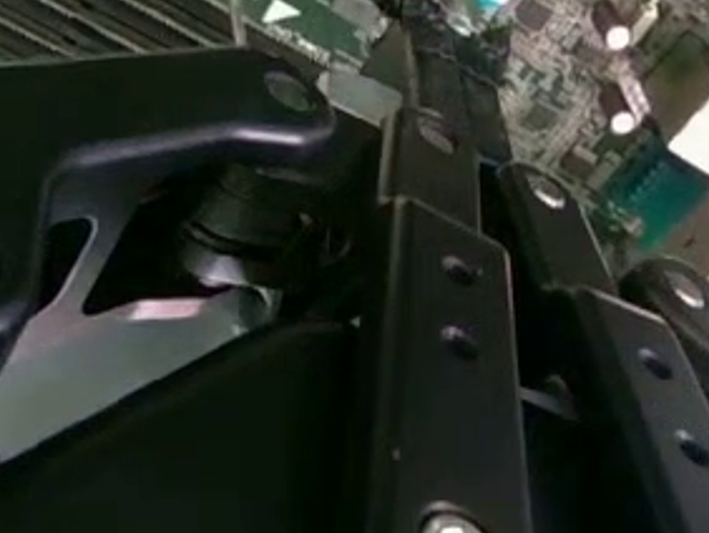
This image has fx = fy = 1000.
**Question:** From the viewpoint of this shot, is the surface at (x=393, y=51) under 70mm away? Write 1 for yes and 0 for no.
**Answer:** 0

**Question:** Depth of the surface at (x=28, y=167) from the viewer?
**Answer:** Around 8.3cm.

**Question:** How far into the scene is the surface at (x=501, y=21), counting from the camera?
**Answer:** Around 22.3cm.

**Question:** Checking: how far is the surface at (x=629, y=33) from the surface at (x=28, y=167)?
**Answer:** Around 16.1cm.

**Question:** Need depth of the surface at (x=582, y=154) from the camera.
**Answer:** Around 24.4cm.

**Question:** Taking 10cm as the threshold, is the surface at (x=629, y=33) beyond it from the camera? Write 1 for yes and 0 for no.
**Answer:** 1

